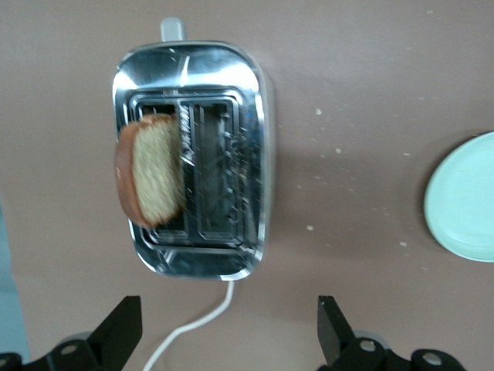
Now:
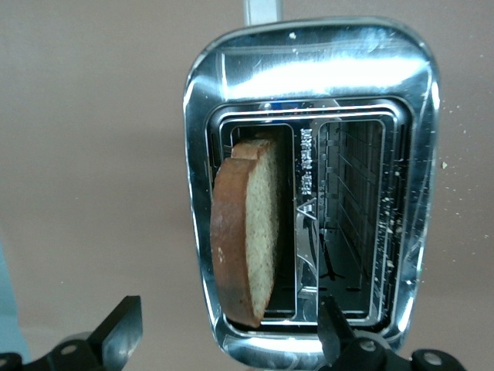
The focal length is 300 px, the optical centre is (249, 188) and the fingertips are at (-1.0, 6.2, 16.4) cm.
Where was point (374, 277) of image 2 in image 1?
[234, 207]
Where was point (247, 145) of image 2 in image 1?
[148, 115]
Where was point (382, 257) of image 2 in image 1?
[237, 193]
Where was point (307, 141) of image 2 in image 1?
[185, 114]
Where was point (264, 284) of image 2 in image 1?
[158, 203]
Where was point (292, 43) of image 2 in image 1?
[171, 55]
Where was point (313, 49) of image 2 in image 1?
[184, 59]
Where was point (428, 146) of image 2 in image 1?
[255, 119]
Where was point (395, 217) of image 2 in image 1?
[244, 166]
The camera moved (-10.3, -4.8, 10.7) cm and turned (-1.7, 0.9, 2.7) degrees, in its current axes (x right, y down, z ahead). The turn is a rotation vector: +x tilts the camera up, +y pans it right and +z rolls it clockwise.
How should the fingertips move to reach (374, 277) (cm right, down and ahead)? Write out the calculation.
In image 1: (234, 207)
Lens distortion: small
With the camera's turn undone = (234, 207) rotated by (1.7, -0.9, -2.7) degrees = (230, 199)
Disparity in x = 230 - 374 = -144 px
Pixels from centre = 230 - 249 = -19 px
Depth = (focal length × move right - pixels from centre × move ahead) / disparity = (300 × (-10.3) - (-19) × 10.7) / (-144) = (-3090 - (-203.3)) / (-144) = -2886.7 / (-144) = 20.0 cm
Right of the camera = (x - centre x) × depth / focal length = (374 - 249) × 20.0 / 300 = 8.3 cm
Down from the camera = (y - centre y) × depth / focal length = (277 - 188) × 20.0 / 300 = 5.9 cm
From the fingertips = (right, down, depth) - fingertips = (8.3, 5.9, 20.0) - (-1.0, 6.2, 16.4) = (9.3, -0.3, 3.6) cm
Between the fingers? no
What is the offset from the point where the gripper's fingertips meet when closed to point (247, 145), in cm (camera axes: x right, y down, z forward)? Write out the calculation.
In image 1: (148, 115)
Lens distortion: small
With the camera's turn undone = (148, 115) rotated by (1.7, -0.9, -2.7) degrees = (138, 110)
Disparity in x = 138 - 247 = -109 px
Pixels from centre = 138 - 249 = -111 px
Depth = (focal length × move right - pixels from centre × move ahead) / disparity = (300 × (-10.3) - (-111) × 10.7) / (-109) = (-3090 - (-1187.7)) / (-109) = -1902.3 / (-109) = 17.5 cm
Right of the camera = (x - centre x) × depth / focal length = (247 - 249) × 17.5 / 300 = -0.1 cm
Down from the camera = (y - centre y) × depth / focal length = (145 - 188) × 17.5 / 300 = -2.5 cm
From the fingertips = (right, down, depth) - fingertips = (-0.1, -2.5, 17.5) - (-1.0, 6.2, 16.4) = (0.9, -8.7, 1.1) cm
Between the fingers? no
